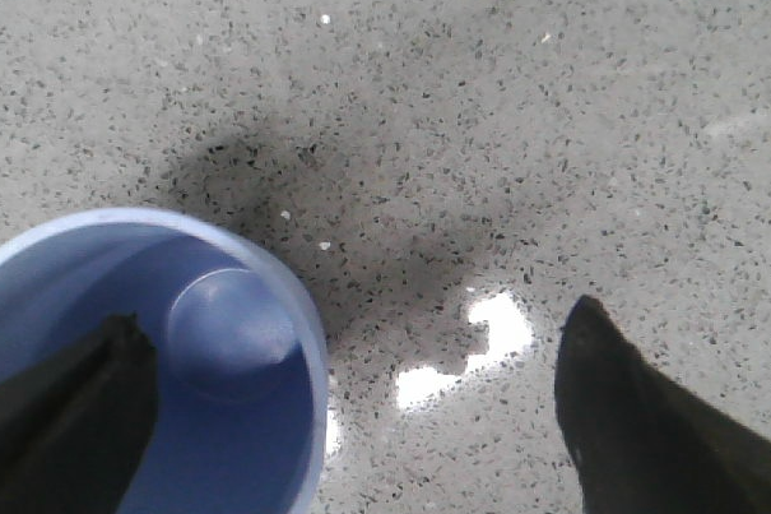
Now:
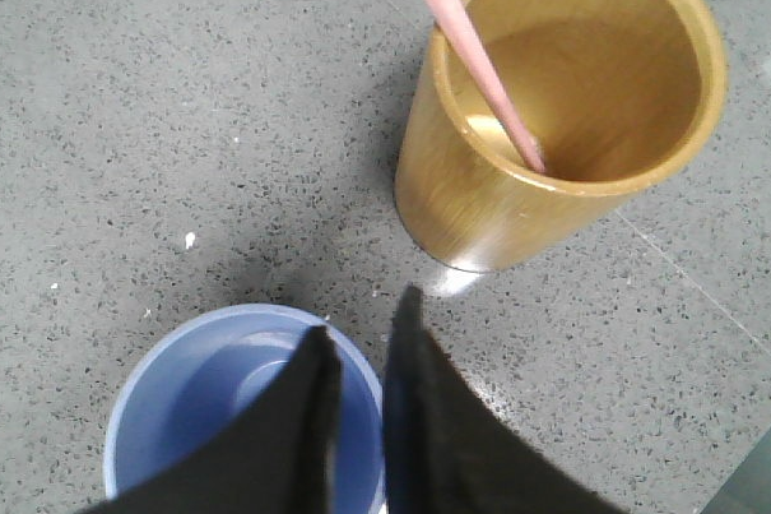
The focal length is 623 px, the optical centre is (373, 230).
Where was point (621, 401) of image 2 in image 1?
out of view
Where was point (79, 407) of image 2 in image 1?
[445, 123]
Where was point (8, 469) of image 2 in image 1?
[351, 166]
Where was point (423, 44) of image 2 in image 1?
out of view
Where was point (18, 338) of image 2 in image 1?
[392, 21]
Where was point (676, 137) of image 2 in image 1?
out of view
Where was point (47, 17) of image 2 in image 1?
out of view
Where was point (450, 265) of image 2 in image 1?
out of view
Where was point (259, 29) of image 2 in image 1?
out of view
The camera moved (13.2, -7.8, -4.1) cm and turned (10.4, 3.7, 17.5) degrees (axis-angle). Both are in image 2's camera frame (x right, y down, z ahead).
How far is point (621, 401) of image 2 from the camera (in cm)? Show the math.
Same point in image 1: out of view, so can't triangulate
Depth by eye ≈ 28.0 cm
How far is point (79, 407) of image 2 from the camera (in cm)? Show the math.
Same point in image 1: (445, 123)
Lens distortion: small
Corrected for the turn = (445, 123) rotated by (-10.4, -3.7, -17.5) degrees = (386, 225)
Parallax in x = 386 − 79 = 307 px
Pixels from centre = 386 − 373 = 13 px
Depth = (focal length × move right − pixels from centre × move ahead) ÷ parallax = (623 × 13.2 − 13 × (-4.1)) ÷ 307 = (8223.6 − (-53.3)) ÷ 307 = 8276.9 ÷ 307 = 27.0 cm
